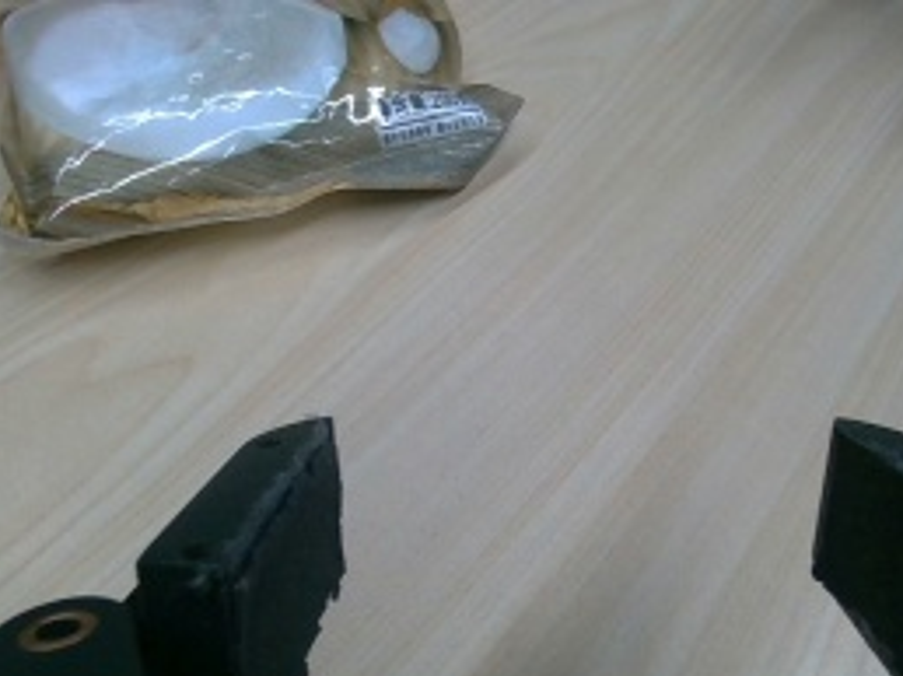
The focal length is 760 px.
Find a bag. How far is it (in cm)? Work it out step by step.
Pixel: (232, 106)
Endpoints: (1, 127), (509, 127)
Apparent size = 509 − 1 = 508 px
Actual size ≈ 13.4 cm
Depth = focal length × actual size ÷ apparent size = 760 × 13.4 ÷ 508 = 20.0 cm
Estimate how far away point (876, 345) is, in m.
0.207
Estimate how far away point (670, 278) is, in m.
0.213
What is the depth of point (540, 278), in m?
0.208
